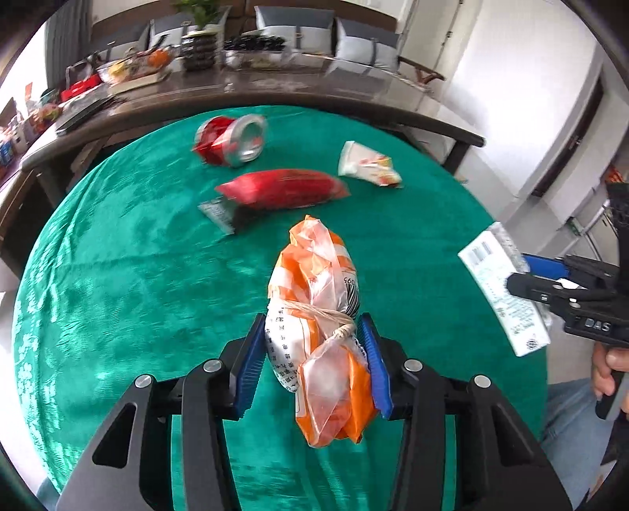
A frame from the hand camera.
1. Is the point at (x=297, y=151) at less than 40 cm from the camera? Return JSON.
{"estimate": true}
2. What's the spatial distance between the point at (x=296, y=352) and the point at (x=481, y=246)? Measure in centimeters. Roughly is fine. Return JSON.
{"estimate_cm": 18}
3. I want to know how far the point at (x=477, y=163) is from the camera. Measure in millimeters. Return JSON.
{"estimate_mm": 1800}
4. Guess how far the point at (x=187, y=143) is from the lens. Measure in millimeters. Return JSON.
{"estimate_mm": 274}
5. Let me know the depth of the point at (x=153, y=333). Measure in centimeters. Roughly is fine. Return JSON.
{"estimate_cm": 14}
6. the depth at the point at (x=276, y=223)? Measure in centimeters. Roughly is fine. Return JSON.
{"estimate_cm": 22}
